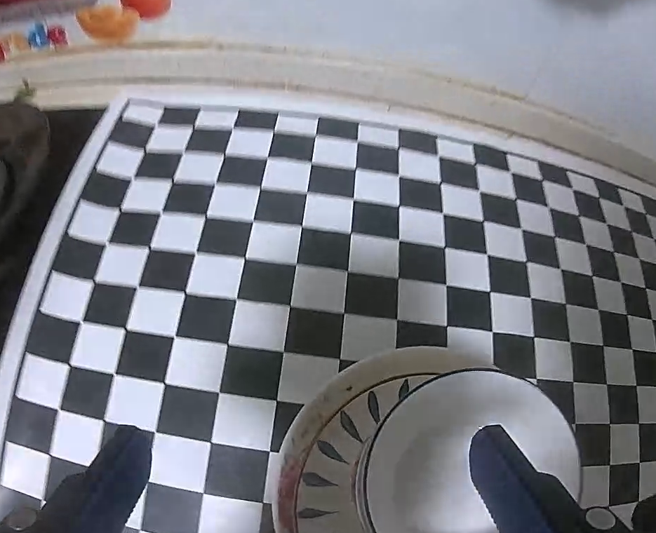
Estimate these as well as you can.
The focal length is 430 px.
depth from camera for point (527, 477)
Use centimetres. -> About 8.6 cm
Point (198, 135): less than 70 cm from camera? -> Yes
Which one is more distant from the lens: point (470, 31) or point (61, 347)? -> Point (470, 31)
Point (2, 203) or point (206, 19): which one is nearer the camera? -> Point (2, 203)
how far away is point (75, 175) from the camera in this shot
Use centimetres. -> About 37.7 cm
